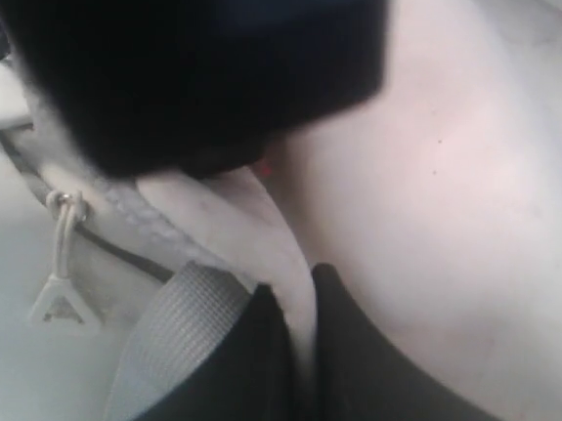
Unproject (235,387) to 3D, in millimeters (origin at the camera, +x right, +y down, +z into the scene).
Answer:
(-7, 25, 71)

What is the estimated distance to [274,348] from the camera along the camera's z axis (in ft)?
0.28

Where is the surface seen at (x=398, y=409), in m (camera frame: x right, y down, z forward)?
(0.015, 0.025, 0.063)

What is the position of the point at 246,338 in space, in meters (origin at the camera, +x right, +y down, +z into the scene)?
(-0.006, 0.022, 0.086)

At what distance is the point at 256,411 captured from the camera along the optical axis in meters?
0.07

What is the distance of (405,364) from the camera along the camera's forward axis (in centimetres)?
7.6

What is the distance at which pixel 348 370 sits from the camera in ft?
0.25

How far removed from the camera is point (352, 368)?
77mm

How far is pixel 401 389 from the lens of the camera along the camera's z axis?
0.07 meters

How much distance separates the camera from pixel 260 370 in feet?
0.25

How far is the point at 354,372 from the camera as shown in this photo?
75mm

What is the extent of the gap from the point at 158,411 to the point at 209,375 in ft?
0.04

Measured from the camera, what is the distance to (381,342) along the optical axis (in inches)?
3.27
